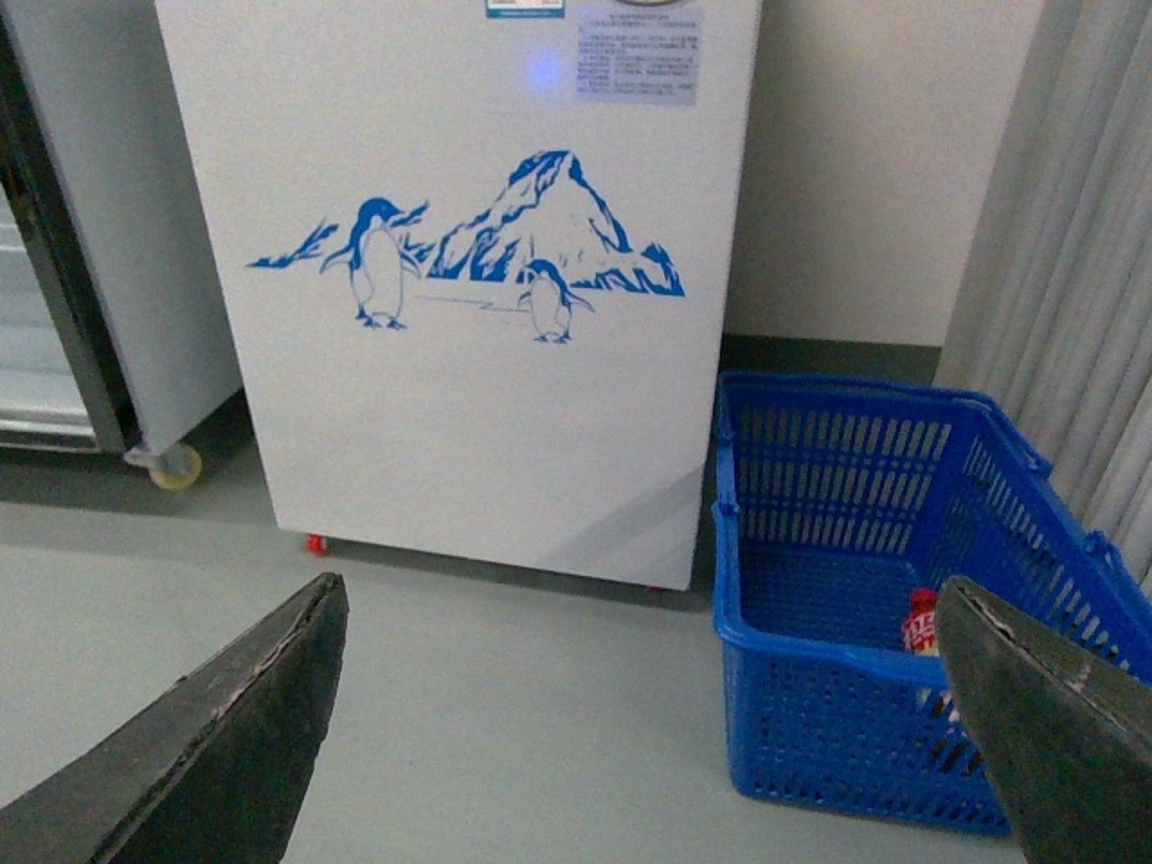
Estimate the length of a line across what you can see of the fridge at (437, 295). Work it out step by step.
Physical size ~ 50.5 cm
Edge pixels: (224, 295), (724, 295)
Size in pixels = 724 - 224 = 500 px
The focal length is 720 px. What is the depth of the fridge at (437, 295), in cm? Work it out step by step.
Distance = focal length * physical size / size in pixels = 720 * 50.5 / 500 = 72.7 cm
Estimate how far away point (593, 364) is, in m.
0.701
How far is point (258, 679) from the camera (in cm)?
7.7
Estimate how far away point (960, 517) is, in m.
0.830
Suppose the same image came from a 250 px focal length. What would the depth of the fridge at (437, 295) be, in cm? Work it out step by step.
Distance = focal length * physical size / size in pixels = 250 * 50.5 / 500 = 25.2 cm
